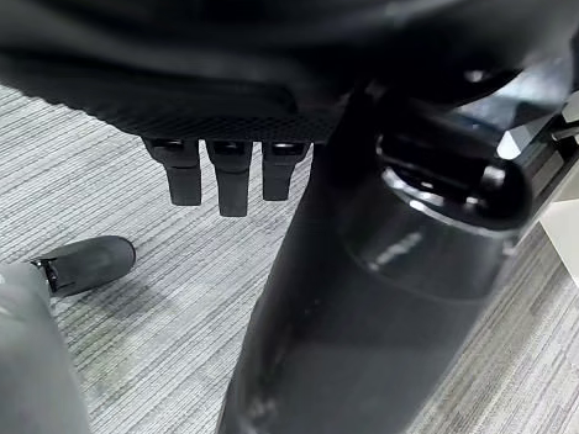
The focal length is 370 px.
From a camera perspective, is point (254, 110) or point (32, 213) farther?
point (32, 213)

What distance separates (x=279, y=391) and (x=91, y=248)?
19.51 inches

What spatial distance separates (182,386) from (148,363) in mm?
64

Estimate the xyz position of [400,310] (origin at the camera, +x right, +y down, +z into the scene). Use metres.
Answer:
(0.018, 0.015, 0.062)

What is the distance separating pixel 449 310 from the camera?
0.062 metres

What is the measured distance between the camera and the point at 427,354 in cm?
6.6

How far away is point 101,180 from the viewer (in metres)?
0.560

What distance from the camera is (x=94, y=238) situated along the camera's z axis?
511mm

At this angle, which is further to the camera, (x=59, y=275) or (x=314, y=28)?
(x=59, y=275)

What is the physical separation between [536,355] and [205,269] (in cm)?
80.6

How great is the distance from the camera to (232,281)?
0.624 metres

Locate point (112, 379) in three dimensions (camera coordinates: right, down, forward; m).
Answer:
(-0.255, 0.233, 0.533)

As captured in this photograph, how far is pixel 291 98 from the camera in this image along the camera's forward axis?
0.197 feet

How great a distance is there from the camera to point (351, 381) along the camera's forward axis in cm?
6.9

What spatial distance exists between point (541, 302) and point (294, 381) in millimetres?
1065

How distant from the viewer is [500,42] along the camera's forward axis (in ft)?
0.162

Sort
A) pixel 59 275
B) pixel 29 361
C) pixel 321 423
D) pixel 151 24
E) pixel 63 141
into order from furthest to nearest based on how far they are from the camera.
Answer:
pixel 63 141 > pixel 59 275 > pixel 29 361 > pixel 321 423 > pixel 151 24

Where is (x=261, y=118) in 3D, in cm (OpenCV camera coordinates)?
(-0.6, -1.9, 7.1)

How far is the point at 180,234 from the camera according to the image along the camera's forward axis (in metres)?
0.597

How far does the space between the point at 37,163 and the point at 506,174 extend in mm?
614

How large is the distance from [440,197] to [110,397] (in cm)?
60.7

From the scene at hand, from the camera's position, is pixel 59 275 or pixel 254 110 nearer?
pixel 254 110

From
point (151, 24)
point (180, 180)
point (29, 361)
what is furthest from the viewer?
point (29, 361)
